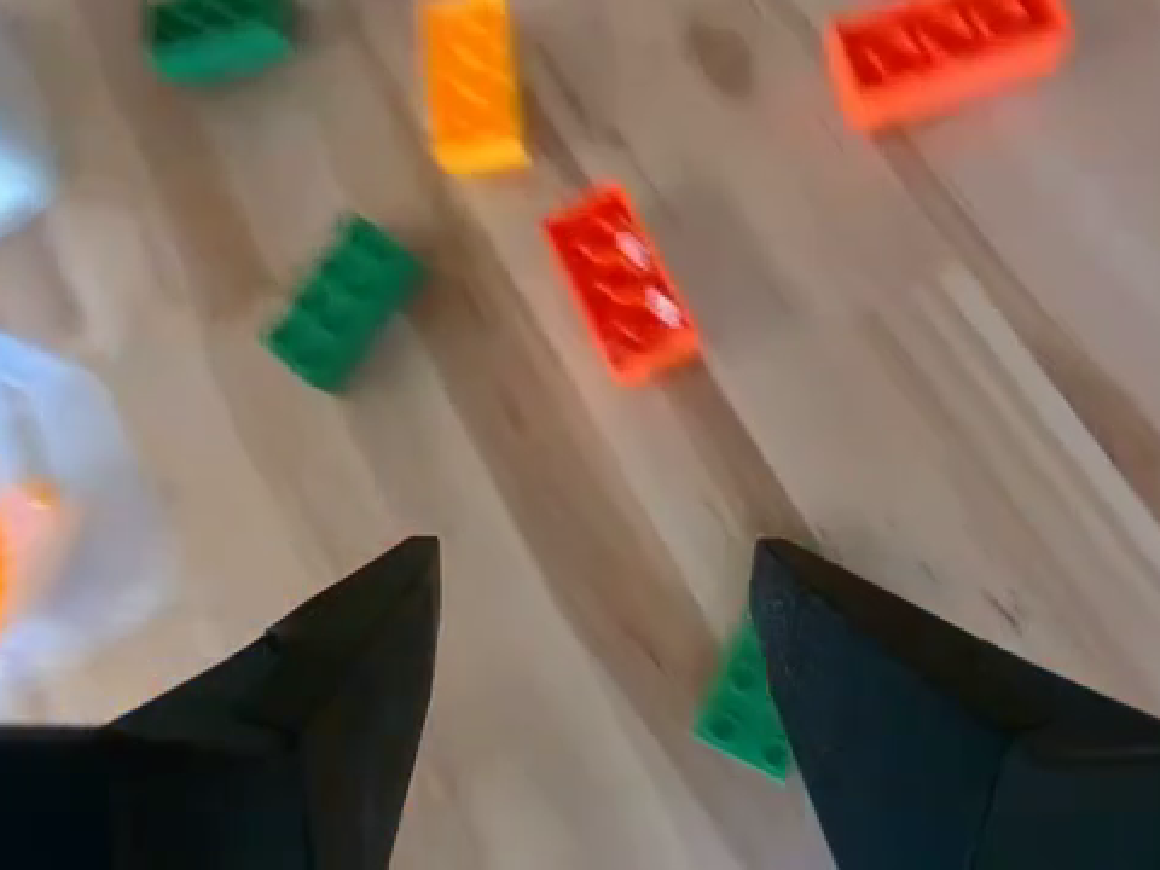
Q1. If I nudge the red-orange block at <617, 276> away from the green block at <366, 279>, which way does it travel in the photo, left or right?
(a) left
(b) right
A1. b

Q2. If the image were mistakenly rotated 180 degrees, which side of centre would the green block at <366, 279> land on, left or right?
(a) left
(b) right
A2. b

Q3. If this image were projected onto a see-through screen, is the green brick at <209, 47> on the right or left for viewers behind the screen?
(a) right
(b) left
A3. a

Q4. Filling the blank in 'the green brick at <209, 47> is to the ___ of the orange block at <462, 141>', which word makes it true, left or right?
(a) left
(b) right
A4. a

